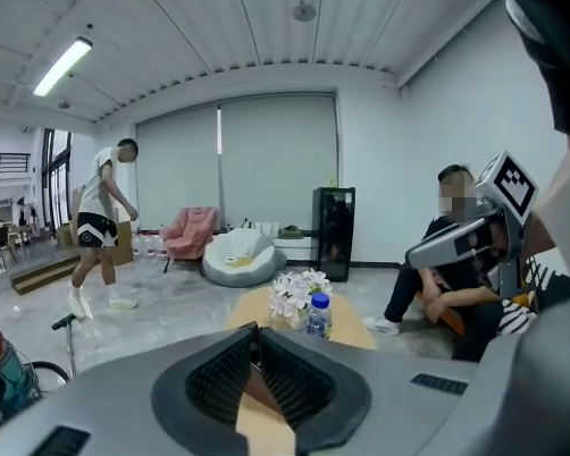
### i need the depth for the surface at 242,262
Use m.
approximately 1.898 m

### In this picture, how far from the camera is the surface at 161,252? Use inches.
approximately 85.8 in

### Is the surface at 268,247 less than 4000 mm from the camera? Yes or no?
yes

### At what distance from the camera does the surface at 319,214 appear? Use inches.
approximately 72.8 in

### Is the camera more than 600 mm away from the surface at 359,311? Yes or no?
yes

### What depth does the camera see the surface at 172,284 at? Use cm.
approximately 163.5 cm

